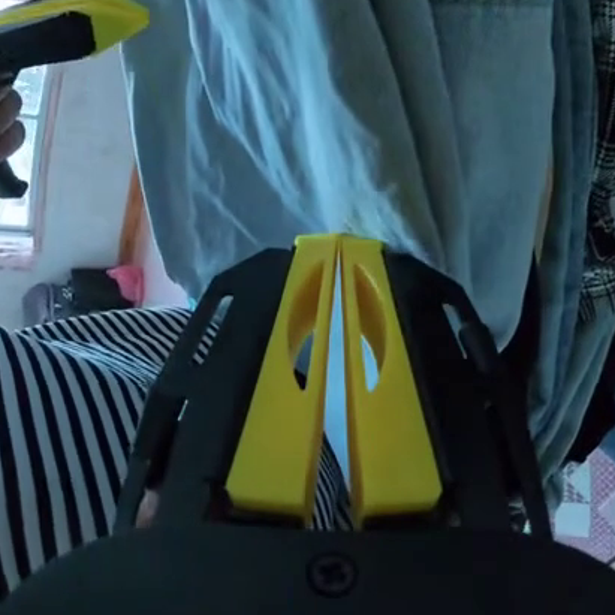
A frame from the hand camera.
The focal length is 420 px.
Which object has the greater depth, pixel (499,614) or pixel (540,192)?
pixel (540,192)
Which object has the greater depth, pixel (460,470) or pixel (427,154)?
pixel (427,154)
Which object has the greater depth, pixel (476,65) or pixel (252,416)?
pixel (476,65)
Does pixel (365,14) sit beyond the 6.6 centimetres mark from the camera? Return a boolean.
true
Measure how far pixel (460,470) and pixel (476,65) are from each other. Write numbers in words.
fourteen centimetres
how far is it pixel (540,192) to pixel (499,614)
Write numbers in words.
eighteen centimetres
